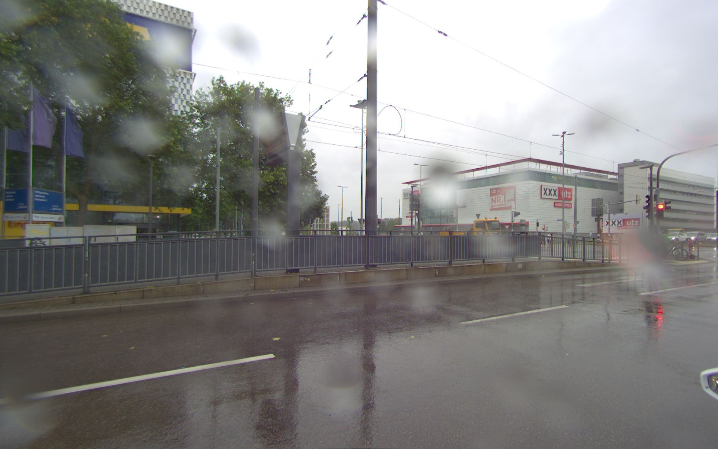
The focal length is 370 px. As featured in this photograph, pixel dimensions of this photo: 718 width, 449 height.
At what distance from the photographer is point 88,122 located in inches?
1244

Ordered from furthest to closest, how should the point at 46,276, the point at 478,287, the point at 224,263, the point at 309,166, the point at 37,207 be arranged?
the point at 309,166 > the point at 37,207 > the point at 478,287 > the point at 224,263 > the point at 46,276

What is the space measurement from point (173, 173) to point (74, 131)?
7.22m

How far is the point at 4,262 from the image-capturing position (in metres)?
5.79

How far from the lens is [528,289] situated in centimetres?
1288

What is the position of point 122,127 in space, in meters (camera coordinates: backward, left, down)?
(-32.86, 21.36, -8.51)

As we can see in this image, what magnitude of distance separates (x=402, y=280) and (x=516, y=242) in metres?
5.36

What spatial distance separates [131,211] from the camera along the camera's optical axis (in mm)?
49407

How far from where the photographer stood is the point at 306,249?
27.7 ft

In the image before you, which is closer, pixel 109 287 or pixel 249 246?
pixel 109 287

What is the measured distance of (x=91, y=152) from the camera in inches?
1245

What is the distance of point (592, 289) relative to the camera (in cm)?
1493

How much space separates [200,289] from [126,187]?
37369 mm

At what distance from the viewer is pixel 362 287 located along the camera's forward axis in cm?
847

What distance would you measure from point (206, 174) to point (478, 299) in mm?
30423

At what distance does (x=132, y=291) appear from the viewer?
6552 millimetres

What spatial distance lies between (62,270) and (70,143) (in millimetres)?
28332

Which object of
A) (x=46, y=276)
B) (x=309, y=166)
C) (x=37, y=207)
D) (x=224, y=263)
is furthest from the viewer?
(x=309, y=166)

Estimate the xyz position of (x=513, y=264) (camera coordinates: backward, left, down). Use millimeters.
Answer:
(-12122, -4996, 1187)

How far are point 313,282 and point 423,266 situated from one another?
3.32 metres

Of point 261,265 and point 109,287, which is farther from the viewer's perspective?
point 261,265

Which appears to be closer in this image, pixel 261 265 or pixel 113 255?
pixel 113 255

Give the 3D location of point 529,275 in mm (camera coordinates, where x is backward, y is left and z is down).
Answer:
(-11502, -5241, 1452)
